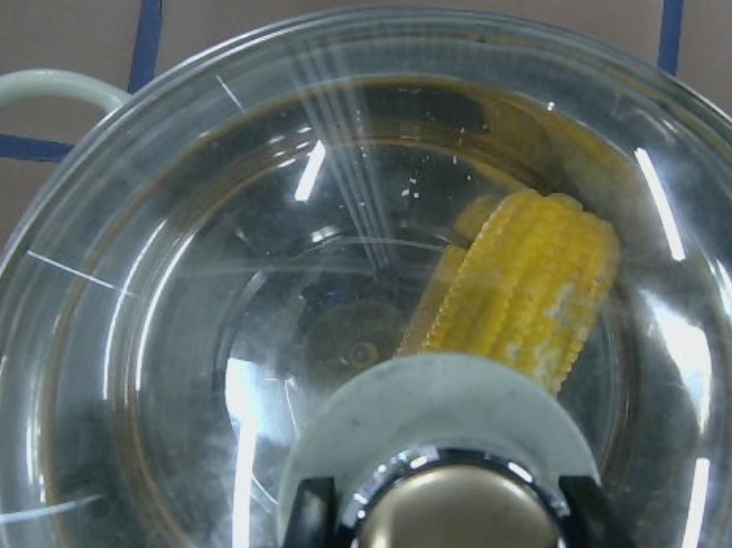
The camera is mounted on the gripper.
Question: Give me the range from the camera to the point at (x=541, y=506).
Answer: Measured from the camera, the point at (x=541, y=506) is 13 centimetres away.

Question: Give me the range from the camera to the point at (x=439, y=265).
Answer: Measured from the camera, the point at (x=439, y=265) is 26 centimetres away.

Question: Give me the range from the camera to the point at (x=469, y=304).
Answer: Measured from the camera, the point at (x=469, y=304) is 25 centimetres away.

